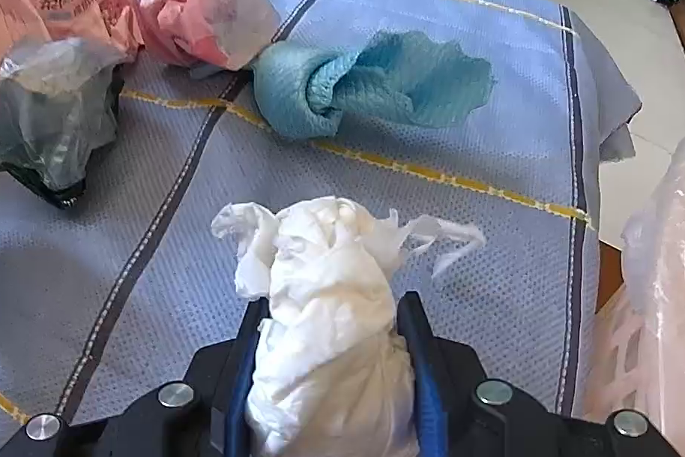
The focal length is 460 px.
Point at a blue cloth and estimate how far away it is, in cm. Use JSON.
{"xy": [404, 77], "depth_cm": 17.2}
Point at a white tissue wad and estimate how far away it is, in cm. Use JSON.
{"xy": [329, 413], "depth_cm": 7.7}
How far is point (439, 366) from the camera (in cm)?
8.5
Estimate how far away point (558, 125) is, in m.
0.208
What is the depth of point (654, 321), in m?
0.103
